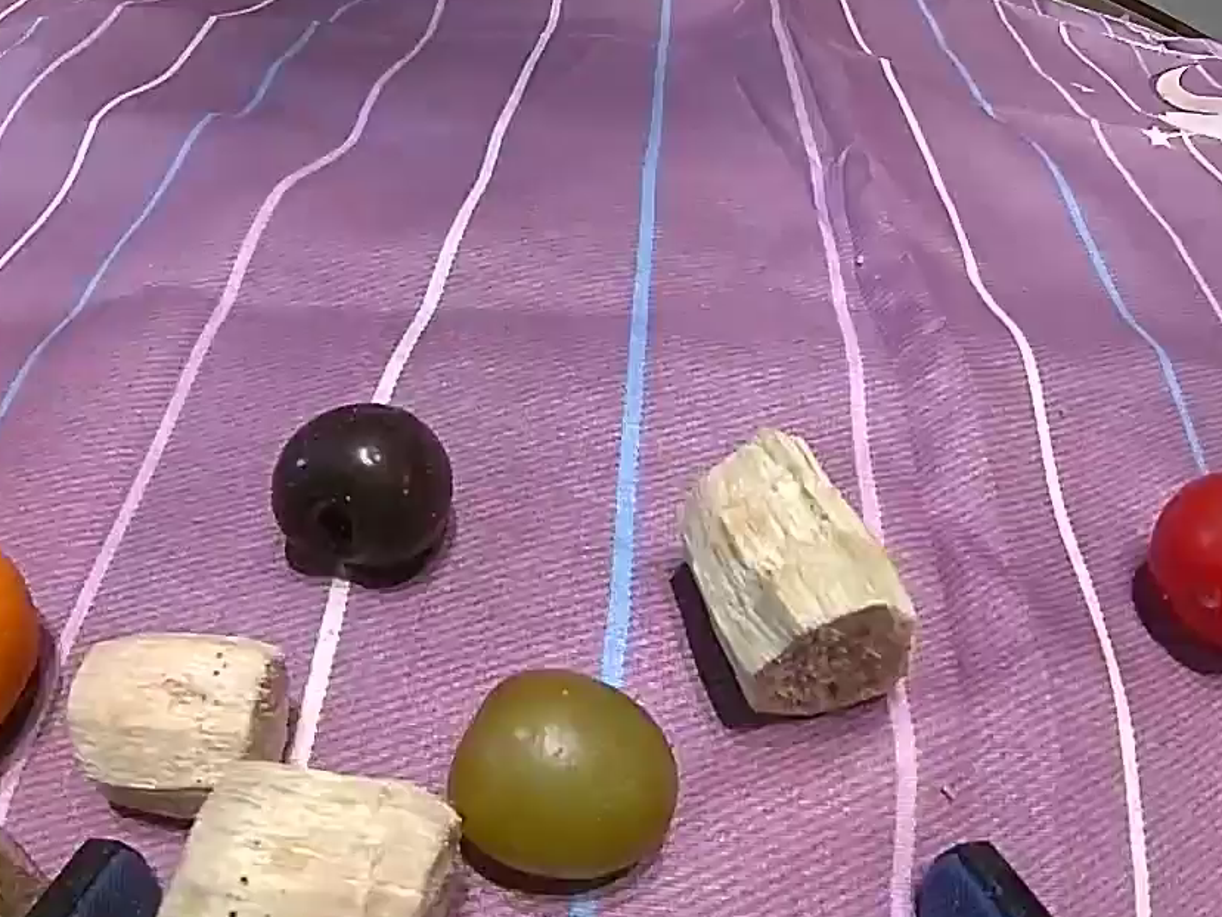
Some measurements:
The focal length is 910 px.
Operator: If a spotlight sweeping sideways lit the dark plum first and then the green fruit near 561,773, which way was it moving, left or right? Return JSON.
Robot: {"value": "right"}
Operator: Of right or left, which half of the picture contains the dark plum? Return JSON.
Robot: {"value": "left"}
